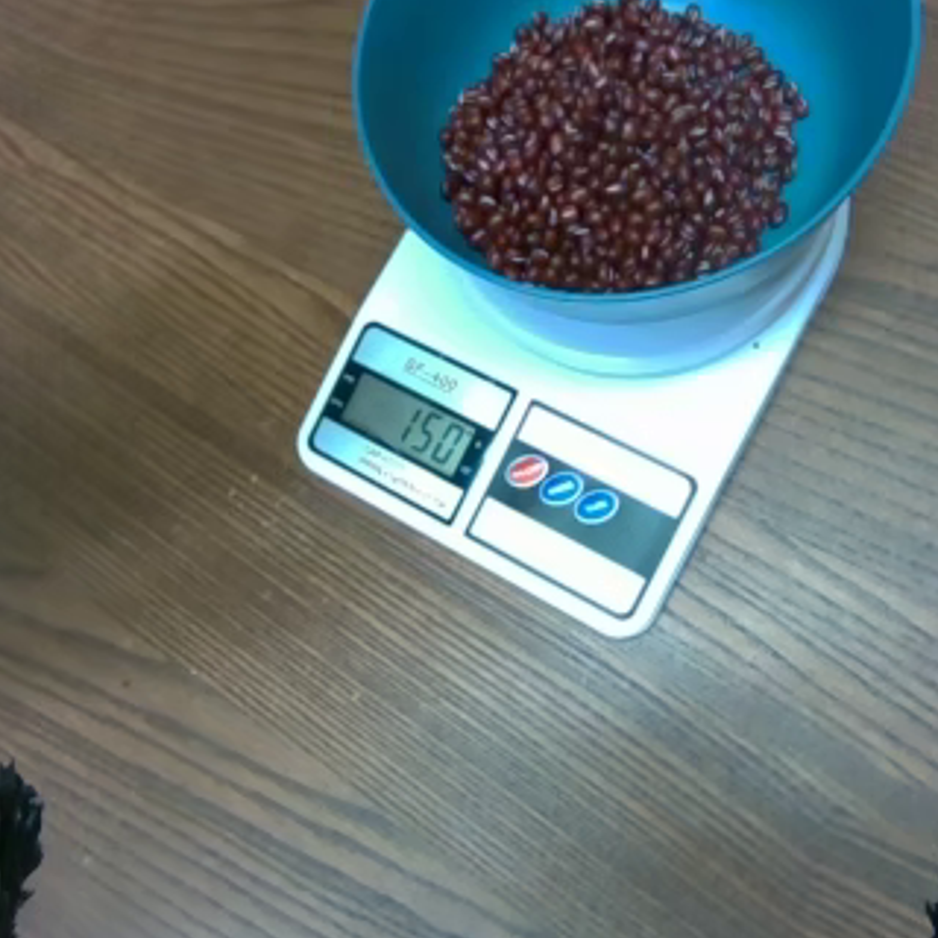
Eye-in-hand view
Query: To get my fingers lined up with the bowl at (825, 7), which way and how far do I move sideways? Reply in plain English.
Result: Just about 10 centimeters to the right.
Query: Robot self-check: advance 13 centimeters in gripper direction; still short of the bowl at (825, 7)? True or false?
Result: True.
